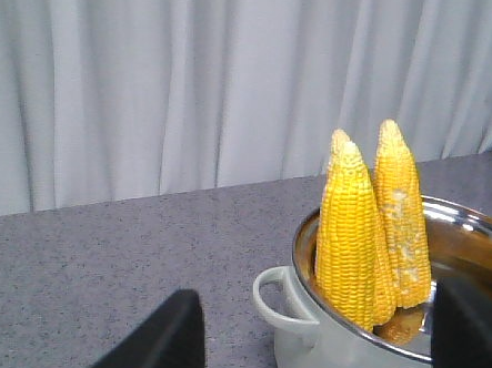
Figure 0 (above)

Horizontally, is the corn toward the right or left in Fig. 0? Right
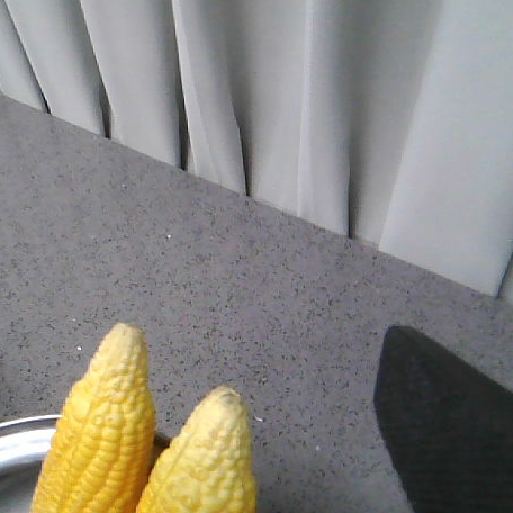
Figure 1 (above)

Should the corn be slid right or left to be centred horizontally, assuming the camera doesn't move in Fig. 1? Right
